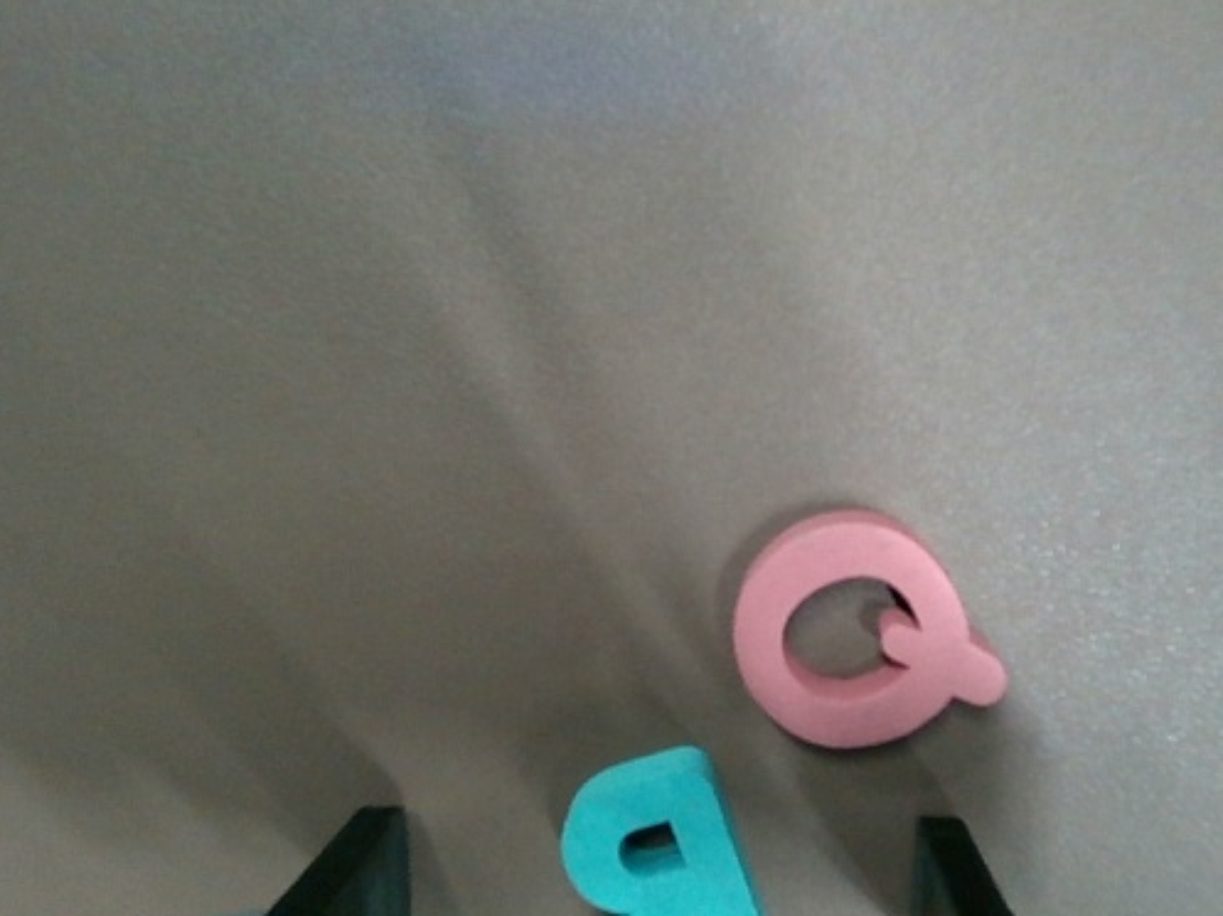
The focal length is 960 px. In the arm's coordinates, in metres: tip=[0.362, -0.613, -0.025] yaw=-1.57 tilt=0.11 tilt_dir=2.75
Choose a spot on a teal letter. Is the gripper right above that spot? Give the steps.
Teal letter: pixel (650, 850)
Where the gripper would land: (661, 871)
Offset right in the image: about 0.001 m
Offset up in the image: about 0.014 m
Image right, in the arm's axes = (cos(yaw), sin(yaw)) = (cos(-1.57), sin(-1.57)) = (0.001, -1.000)
Image up, in the arm's axes = (-sin(yaw), cos(yaw)) = (1.000, 0.001)
Move = offset right * image right + offset up * image up = 0.001 * (0.001, -1.000) + 0.014 * (1.000, 0.001) = (0.014, -0.001) m
Goal = tip + move = (0.362, -0.613) + (0.014, -0.001) = (0.376, -0.614) m
Length of the move = sqrt(0.014^2 + (-0.001)^2) = 0.014 m
Lined up (within 0.02 m)? 0.014 < 0.02, so yes
